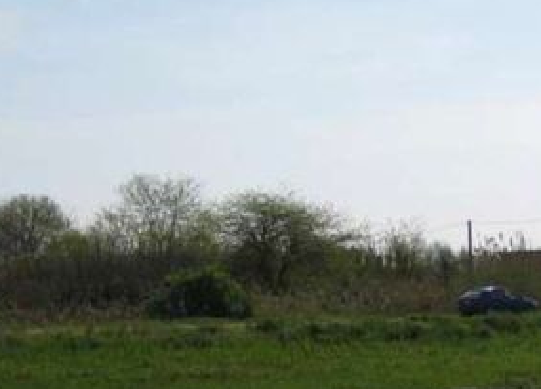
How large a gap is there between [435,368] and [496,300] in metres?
33.8

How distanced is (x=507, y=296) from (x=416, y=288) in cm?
447

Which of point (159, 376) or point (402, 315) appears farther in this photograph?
point (402, 315)

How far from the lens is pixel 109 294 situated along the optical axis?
71.2 m

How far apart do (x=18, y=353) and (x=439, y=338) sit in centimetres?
1346

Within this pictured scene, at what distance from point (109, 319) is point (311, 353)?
17.1 meters

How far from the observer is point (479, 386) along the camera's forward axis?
27918 millimetres

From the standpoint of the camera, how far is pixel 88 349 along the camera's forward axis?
115 feet

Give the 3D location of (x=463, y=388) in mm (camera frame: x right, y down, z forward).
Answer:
(3565, 3575, 27431)

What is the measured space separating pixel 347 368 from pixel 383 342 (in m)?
9.85

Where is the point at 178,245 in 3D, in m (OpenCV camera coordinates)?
(-4.80, 2.64, 78.77)

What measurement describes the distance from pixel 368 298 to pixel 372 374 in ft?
109

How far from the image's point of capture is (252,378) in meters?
27.4

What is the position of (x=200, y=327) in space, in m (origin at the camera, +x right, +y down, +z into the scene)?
(-1.97, 3.77, 42.83)

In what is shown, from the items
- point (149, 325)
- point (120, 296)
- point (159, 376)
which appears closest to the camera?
point (159, 376)

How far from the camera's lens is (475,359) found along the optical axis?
34446 mm

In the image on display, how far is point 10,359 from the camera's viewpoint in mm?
31742

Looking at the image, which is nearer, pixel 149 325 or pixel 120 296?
pixel 149 325

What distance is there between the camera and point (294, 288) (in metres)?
74.1

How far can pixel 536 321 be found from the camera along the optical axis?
48.3m

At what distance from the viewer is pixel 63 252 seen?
258 ft

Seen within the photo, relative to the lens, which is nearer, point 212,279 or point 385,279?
point 212,279

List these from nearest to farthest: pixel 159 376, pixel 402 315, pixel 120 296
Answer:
pixel 159 376 < pixel 402 315 < pixel 120 296
